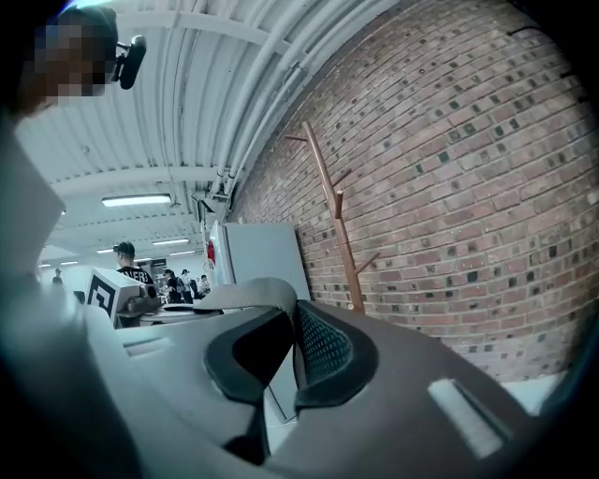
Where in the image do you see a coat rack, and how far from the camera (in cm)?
(337, 224), 40.9 cm

